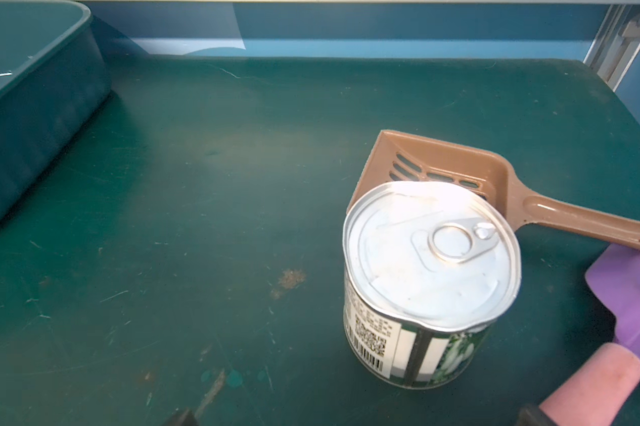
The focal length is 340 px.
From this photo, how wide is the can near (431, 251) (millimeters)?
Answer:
roughly 72 mm
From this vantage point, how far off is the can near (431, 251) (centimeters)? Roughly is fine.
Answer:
Depth: 15 cm.
